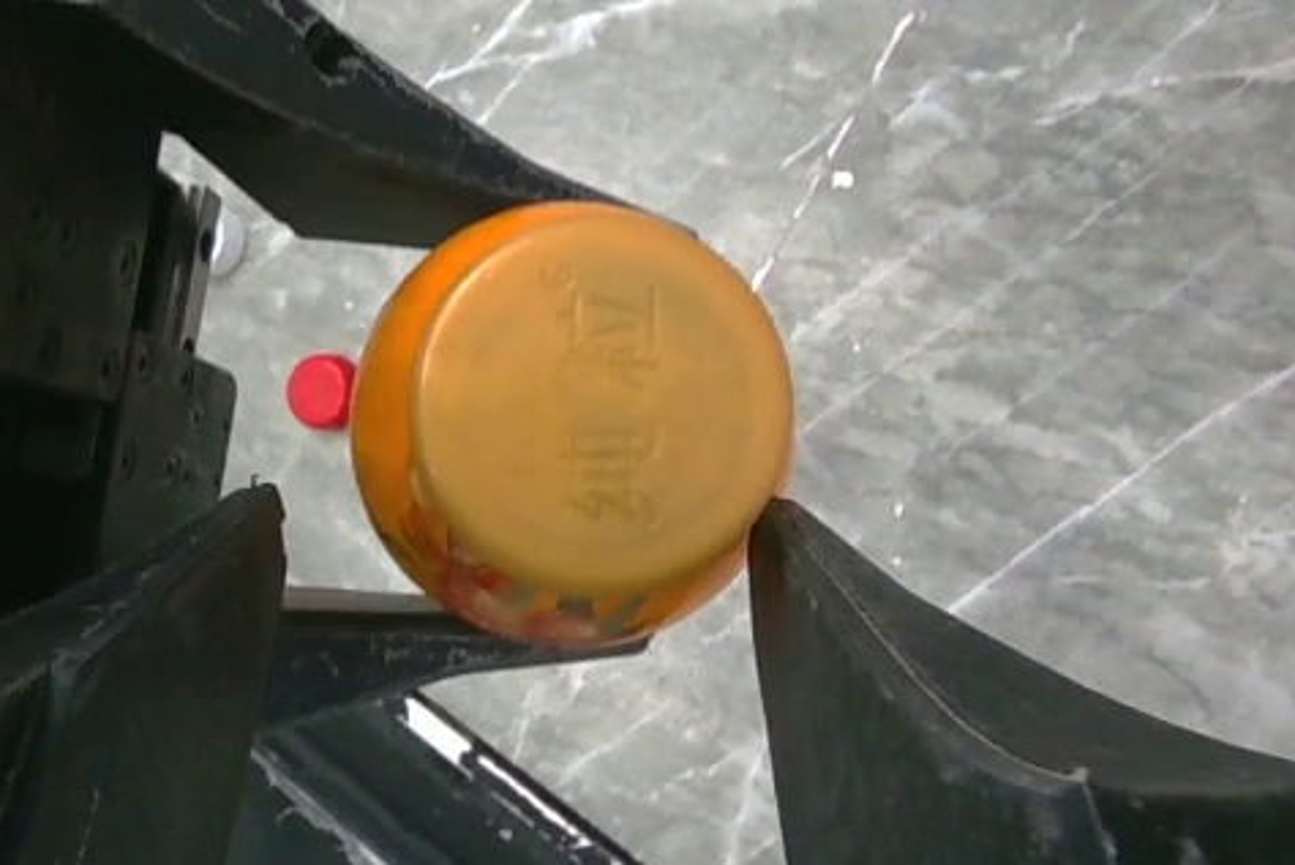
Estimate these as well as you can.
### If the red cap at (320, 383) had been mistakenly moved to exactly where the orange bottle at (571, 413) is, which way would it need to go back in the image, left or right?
left

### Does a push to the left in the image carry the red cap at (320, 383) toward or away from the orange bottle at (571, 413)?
away from

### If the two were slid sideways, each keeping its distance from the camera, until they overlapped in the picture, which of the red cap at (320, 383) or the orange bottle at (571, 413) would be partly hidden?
the red cap

